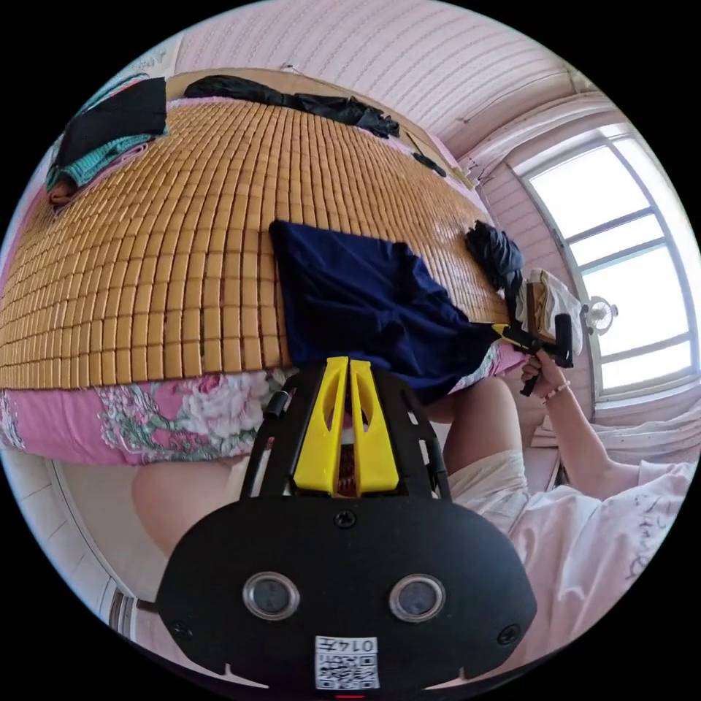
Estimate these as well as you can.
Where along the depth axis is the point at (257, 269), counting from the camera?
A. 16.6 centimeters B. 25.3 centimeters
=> B
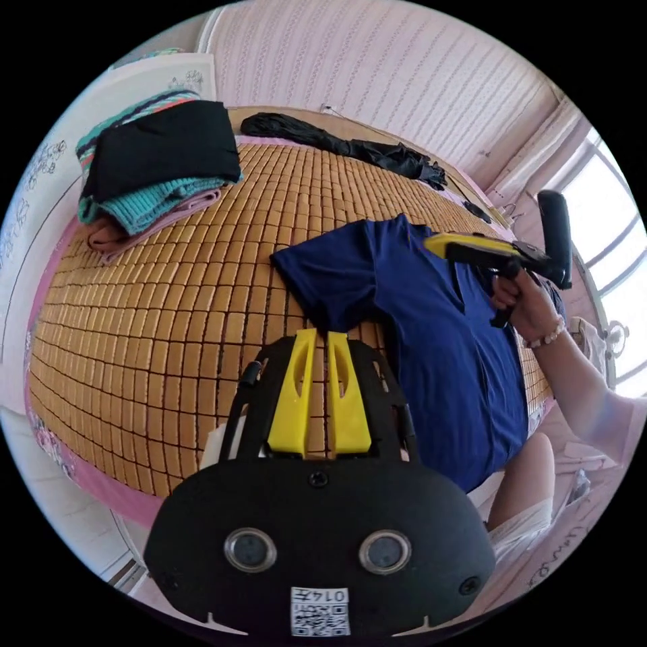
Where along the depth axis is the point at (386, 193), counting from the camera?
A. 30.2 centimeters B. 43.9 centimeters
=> B
